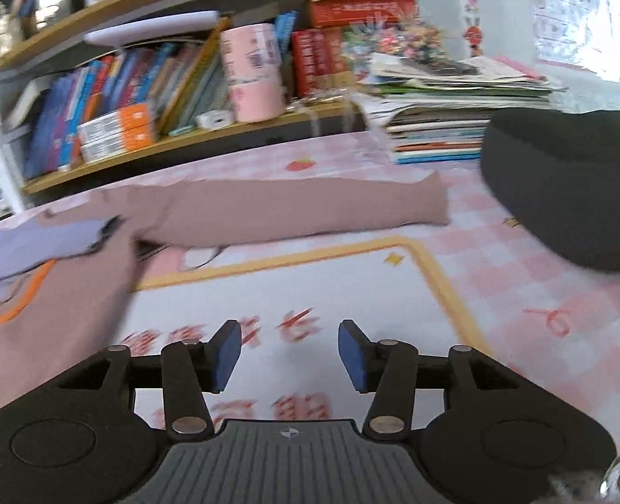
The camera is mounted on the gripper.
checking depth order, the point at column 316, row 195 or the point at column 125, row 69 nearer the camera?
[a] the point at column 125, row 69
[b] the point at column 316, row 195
[b] the point at column 316, row 195

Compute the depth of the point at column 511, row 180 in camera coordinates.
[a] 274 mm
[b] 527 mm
[a] 274 mm

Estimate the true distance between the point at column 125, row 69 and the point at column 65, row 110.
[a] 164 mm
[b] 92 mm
[a] 164 mm

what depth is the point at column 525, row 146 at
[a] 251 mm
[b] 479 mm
[a] 251 mm

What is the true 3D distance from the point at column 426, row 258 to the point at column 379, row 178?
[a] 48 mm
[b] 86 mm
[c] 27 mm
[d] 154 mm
[d] 154 mm

